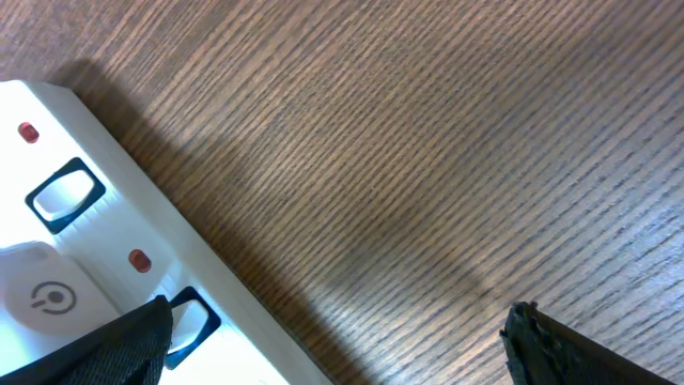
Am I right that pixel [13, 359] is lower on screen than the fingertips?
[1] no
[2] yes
[2]
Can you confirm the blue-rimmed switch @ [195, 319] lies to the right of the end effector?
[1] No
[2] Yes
[1]
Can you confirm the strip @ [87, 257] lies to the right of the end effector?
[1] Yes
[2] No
[2]
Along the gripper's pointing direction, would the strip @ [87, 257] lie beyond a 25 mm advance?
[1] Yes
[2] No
[2]
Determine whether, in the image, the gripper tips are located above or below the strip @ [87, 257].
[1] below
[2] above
[1]
